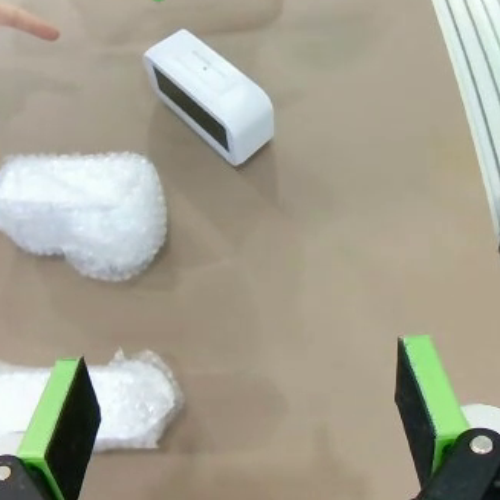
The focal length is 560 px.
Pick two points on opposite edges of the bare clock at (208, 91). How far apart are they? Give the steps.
Real size ≈ 14.2 cm
Edges: (156, 43), (265, 144)
Apparent size = √((265 − 156)² + (144 − 43)²) = 149 px
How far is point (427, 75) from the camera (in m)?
0.55
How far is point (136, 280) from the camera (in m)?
0.48
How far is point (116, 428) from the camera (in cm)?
35.0
